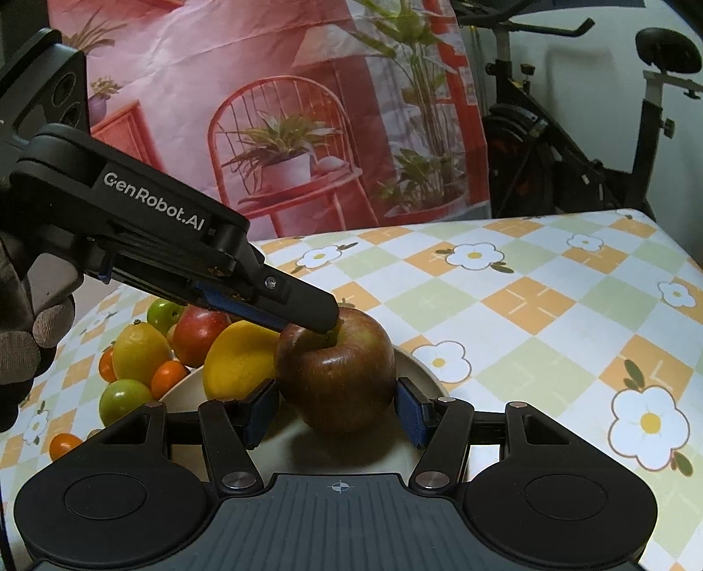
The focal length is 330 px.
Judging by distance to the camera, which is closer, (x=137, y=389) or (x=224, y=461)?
(x=224, y=461)

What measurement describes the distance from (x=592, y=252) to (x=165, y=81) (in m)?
0.963

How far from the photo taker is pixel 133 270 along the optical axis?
140 millimetres

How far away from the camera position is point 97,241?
96 mm

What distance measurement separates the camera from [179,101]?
2.195 ft

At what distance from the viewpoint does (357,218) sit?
1.000 meters

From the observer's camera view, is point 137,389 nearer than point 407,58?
Yes

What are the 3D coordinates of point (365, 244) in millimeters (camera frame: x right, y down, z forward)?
(35, -73, 380)

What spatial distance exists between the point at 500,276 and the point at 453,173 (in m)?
0.923

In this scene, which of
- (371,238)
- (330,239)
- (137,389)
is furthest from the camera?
(330,239)

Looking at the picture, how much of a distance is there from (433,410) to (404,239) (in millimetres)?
293

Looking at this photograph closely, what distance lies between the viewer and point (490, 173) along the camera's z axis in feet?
3.674

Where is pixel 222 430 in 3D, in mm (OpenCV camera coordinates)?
(-30, 32, 78)

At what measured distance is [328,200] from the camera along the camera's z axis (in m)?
0.943

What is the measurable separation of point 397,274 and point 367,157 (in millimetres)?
748

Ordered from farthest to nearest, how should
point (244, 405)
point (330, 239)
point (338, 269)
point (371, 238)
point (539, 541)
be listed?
point (330, 239)
point (371, 238)
point (338, 269)
point (244, 405)
point (539, 541)

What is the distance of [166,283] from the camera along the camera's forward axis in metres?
0.155

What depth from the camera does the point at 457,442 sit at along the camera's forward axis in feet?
0.226

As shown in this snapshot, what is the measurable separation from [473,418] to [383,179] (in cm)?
98.6

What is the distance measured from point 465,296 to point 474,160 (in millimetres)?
1009

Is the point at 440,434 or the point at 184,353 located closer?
the point at 440,434

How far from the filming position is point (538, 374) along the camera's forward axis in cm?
16.2

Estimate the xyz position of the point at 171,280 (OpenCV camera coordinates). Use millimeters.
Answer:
(-86, -14, 157)
